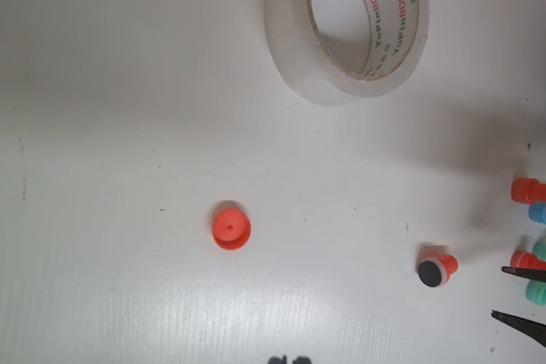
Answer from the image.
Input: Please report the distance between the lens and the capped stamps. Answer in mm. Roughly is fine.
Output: Approx. 307 mm.
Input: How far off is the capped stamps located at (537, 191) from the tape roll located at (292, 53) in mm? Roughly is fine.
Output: Approx. 293 mm.
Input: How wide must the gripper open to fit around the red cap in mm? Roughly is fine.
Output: Approx. 27 mm.
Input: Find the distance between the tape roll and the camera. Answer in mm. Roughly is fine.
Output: Approx. 179 mm.
